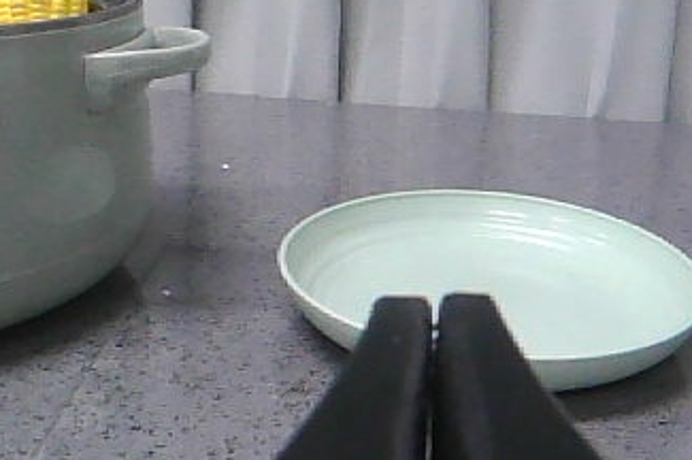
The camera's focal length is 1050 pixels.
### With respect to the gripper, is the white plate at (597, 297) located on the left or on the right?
Right

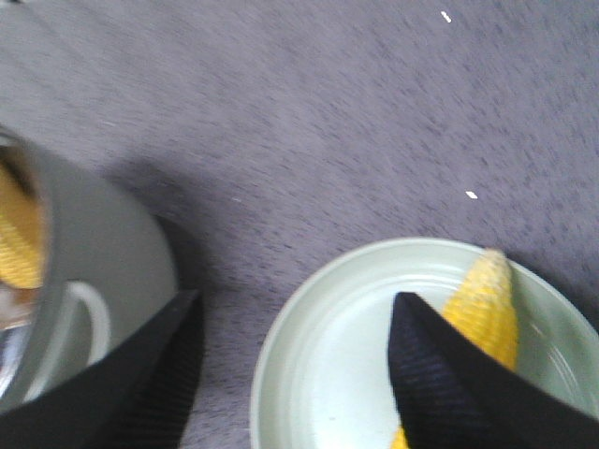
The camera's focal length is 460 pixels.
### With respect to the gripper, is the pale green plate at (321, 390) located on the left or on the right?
Right

